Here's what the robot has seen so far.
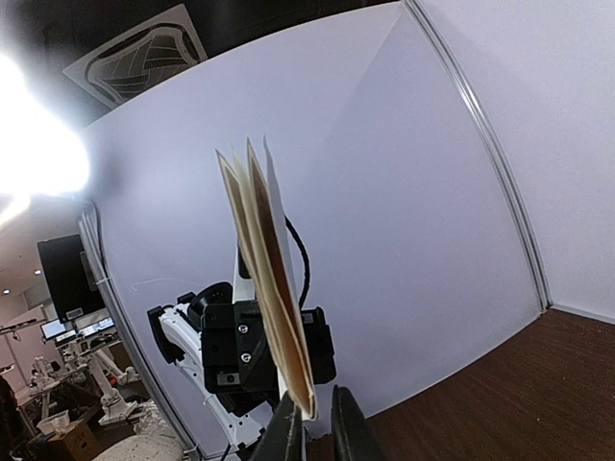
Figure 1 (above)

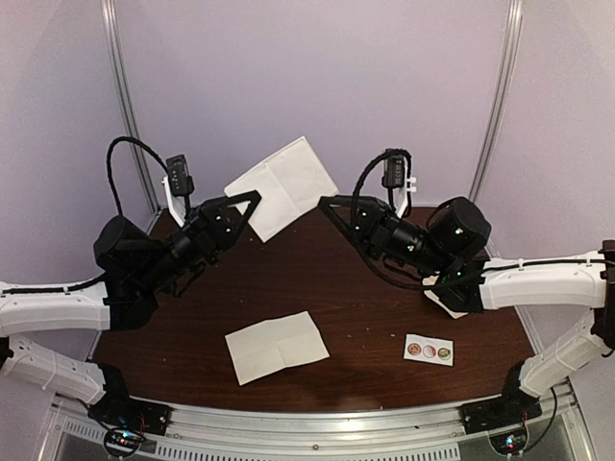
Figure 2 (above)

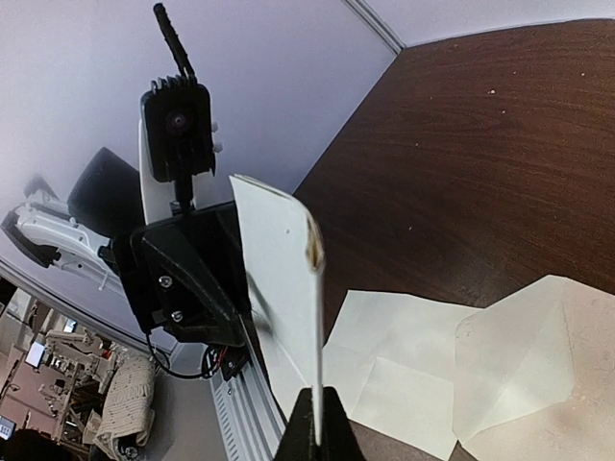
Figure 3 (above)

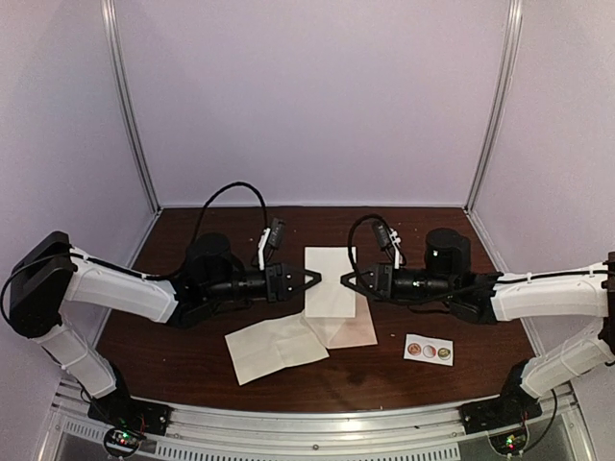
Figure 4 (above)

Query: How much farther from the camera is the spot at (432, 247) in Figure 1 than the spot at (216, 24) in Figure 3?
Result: 13.8 cm
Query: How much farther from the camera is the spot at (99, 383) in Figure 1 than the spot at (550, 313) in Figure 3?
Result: 83.5 cm
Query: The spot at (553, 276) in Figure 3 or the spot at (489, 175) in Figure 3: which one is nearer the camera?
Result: the spot at (553, 276) in Figure 3
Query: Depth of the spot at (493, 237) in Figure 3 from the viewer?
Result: around 28.9 cm
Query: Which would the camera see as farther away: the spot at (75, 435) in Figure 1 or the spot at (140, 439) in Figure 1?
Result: the spot at (75, 435) in Figure 1
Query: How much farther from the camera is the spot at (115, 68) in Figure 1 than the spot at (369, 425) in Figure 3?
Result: 120.0 cm
